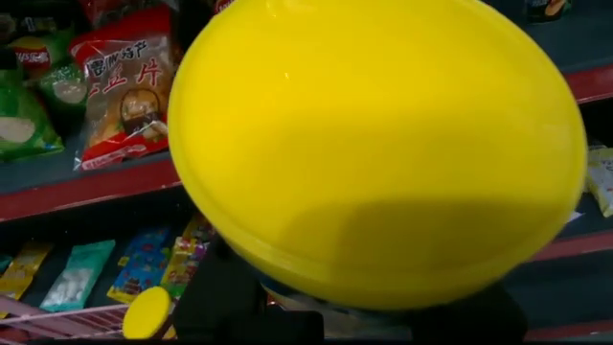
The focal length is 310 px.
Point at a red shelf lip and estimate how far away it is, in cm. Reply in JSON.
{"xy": [147, 177], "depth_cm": 45.1}
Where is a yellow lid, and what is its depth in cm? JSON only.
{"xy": [146, 316], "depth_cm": 40.2}
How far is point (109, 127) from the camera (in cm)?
47.2
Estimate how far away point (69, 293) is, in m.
0.788
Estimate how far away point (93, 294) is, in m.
0.812
